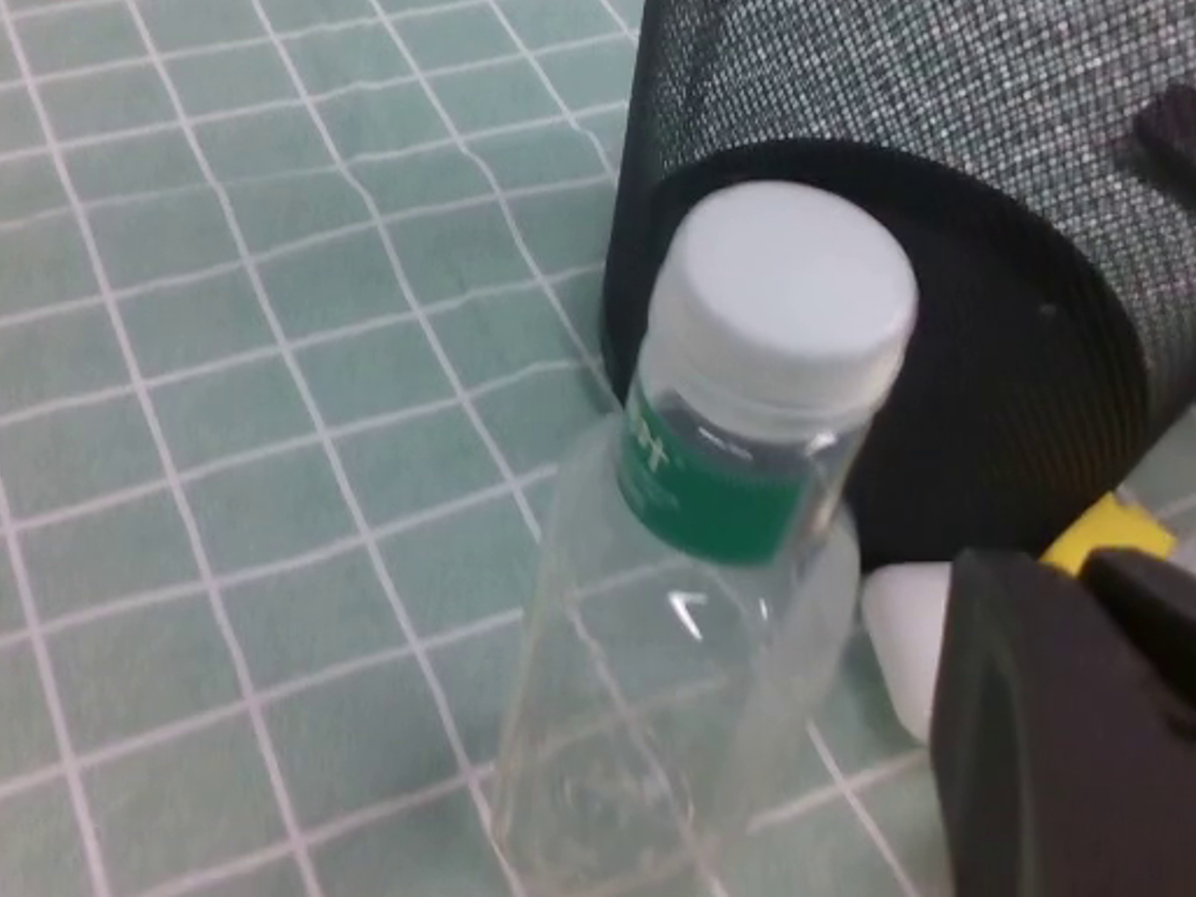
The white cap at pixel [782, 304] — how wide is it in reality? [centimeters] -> 4.0 centimeters
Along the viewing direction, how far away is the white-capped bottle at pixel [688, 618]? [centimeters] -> 26.5 centimeters
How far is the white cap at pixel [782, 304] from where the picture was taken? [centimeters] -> 22.2 centimeters
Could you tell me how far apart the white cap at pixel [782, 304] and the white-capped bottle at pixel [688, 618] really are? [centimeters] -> 7.2 centimeters
